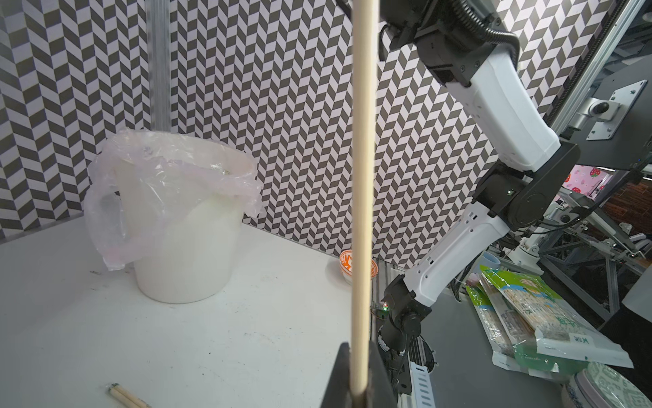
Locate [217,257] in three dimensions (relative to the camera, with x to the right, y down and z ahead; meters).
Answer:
(-0.234, 0.065, 0.412)

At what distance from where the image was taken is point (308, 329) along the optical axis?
46.2 centimetres

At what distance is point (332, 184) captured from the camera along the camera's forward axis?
68.5 centimetres

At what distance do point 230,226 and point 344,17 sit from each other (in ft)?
1.65

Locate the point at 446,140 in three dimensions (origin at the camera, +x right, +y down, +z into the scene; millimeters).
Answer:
(266, -197, 608)

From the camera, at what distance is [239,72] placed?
1.927 ft

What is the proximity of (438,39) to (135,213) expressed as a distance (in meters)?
0.41

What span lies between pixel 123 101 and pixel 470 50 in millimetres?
725

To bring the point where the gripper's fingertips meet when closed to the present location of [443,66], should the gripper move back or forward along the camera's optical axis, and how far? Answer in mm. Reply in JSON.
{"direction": "forward", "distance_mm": 154}

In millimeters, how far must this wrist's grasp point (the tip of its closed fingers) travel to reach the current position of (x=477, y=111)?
298

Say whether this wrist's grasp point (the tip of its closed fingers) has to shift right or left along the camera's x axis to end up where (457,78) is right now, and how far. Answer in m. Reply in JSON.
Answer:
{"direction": "right", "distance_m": 0.121}

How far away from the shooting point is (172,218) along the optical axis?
30.2cm

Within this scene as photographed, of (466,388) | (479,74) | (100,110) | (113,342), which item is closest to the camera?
(479,74)

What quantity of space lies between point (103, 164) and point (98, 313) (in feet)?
0.77

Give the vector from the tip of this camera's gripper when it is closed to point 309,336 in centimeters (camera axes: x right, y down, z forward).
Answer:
(-7.3, 16.5, 35.6)

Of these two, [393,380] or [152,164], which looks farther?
[393,380]

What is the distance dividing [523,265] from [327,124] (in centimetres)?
108.7

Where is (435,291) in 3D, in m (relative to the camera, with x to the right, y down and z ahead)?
(0.152, 0.114, 0.390)

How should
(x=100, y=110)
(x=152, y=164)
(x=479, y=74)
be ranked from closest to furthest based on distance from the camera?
(x=479, y=74)
(x=152, y=164)
(x=100, y=110)

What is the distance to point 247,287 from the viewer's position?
1.637 ft

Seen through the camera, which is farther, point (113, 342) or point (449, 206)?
point (449, 206)

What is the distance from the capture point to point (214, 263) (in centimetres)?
41.6

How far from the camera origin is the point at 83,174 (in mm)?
504

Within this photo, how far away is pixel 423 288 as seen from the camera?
0.39m

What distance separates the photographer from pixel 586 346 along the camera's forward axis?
0.50 metres

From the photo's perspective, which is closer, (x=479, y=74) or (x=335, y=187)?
(x=479, y=74)

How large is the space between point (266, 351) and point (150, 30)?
2.338ft
